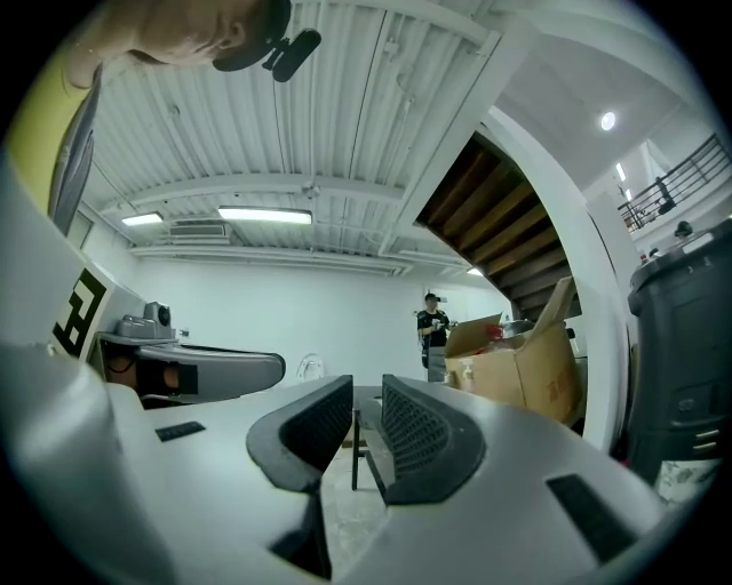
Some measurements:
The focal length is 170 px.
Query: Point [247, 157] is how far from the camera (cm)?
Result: 135.5 cm
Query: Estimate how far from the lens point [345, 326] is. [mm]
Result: 2842 mm
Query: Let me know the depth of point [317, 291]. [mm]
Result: 2916 mm
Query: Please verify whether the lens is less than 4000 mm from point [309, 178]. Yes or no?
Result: Yes
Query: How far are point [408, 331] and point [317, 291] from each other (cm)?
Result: 176.8 cm
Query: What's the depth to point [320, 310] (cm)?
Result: 283.4 cm
